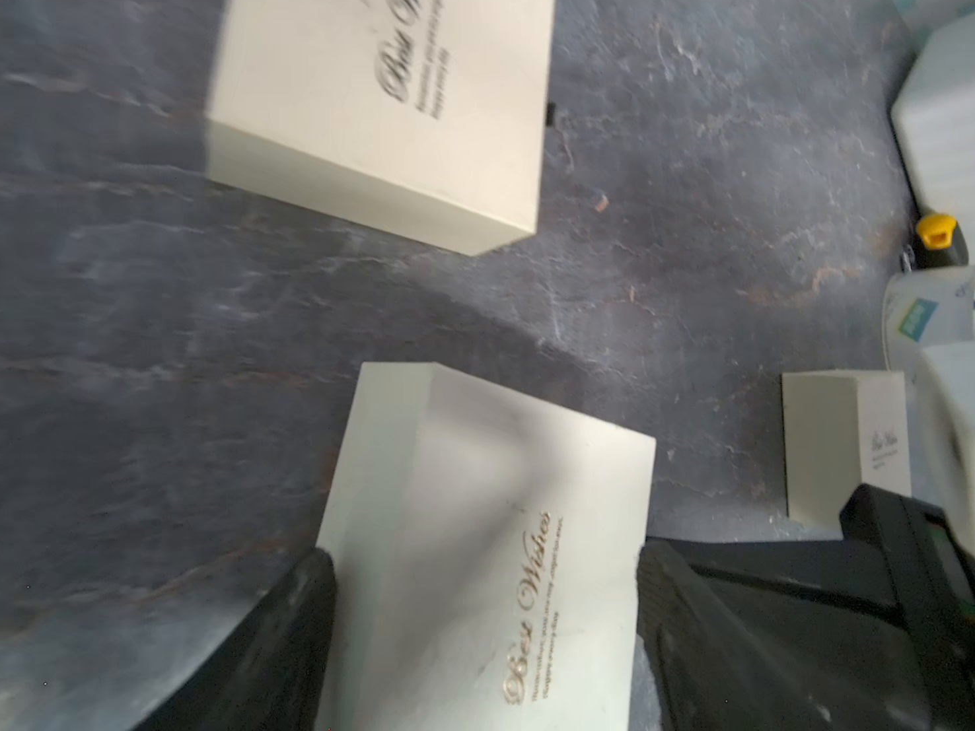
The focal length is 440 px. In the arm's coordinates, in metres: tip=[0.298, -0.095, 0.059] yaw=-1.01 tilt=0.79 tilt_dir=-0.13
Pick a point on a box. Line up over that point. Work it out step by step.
Box: at (464, 488)
Spot straight below the gripper: (478, 569)
Gap right in the picture ≈ -0.003 m
Gap up in the picture ≈ 0.017 m
Picture right, in the arm's axes = (cos(yaw), sin(yaw)) = (cos(-1.01), sin(-1.01)) = (0.532, -0.847)
Picture up, in the arm's axes = (-sin(yaw), cos(yaw)) = (0.847, 0.532)
Move = gap right * picture right + gap up * picture up = -0.003 * (0.532, -0.847) + 0.017 * (0.847, 0.532) = (0.013, 0.012) m
Goal = tip + move = (0.298, -0.095) + (0.013, 0.012) = (0.311, -0.083) m
Distance to move = sqrt(0.013^2 + 0.012^2) = 0.018 m
Lined up before moving (within 0.02 m)? 0.018 < 0.02, so yes
